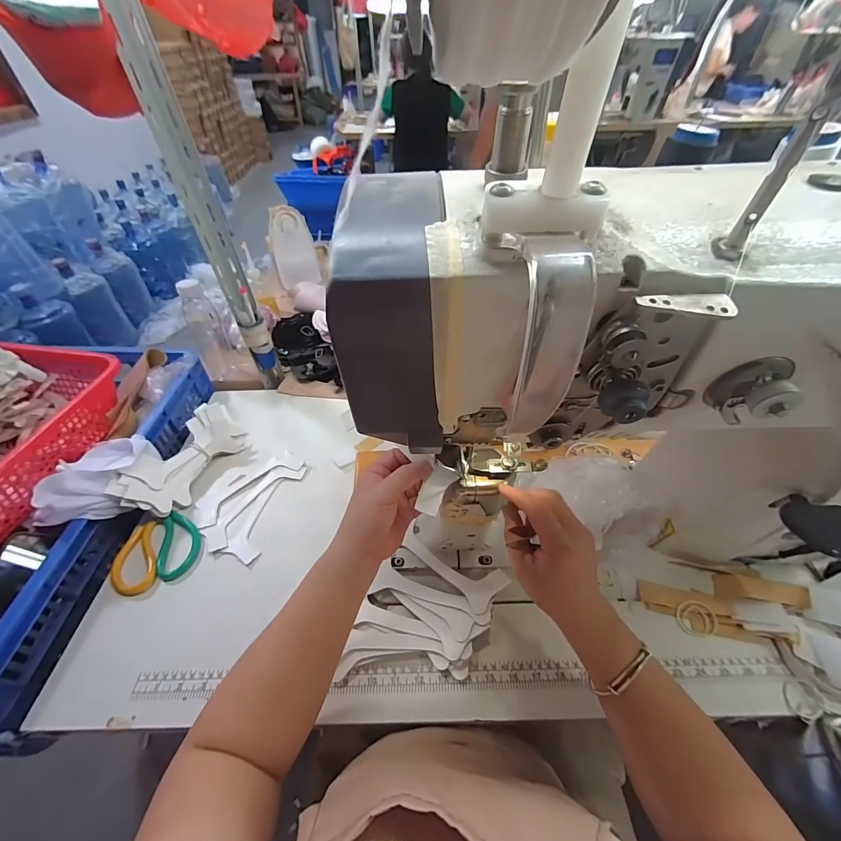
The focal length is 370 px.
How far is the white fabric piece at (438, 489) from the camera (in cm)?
35.6
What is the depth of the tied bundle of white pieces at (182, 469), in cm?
58.2
